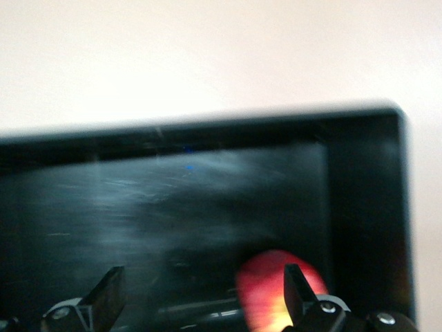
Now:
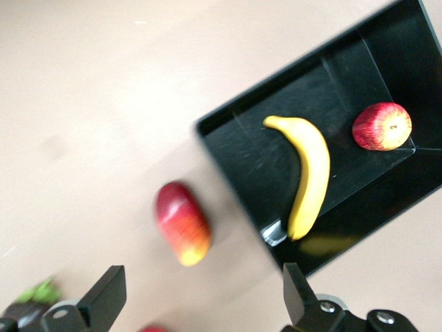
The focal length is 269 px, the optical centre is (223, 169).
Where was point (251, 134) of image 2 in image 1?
[85, 208]
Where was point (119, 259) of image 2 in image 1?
out of view
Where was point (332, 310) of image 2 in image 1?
on the gripper
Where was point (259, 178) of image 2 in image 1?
[69, 278]
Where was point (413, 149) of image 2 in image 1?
out of view
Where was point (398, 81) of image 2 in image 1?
[339, 228]
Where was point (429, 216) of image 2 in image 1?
out of view
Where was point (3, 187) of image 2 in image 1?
out of view
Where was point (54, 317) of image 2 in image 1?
on the gripper
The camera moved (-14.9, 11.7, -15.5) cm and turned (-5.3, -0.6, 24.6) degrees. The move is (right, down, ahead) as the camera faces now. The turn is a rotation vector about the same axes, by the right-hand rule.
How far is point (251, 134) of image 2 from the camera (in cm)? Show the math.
In image 1: (85, 208)
Lens distortion: small
Corrected for the turn = (85, 208) rotated by (5.3, 0.6, -24.6) degrees = (114, 235)
Parallax in x = 114 - 251 = -137 px
Pixels from centre = 114 - 223 = -109 px
Depth = (focal length * move right - pixels from centre * move ahead) / parallax = (269 * (-14.9) - (-109) * (-15.5)) / (-137) = (-4008.1 - 1689.5) / (-137) = -5697.6 / (-137) = 41.6 cm
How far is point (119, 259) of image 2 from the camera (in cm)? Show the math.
In image 1: out of view, so can't triangulate
Depth by eye ≈ 40.3 cm
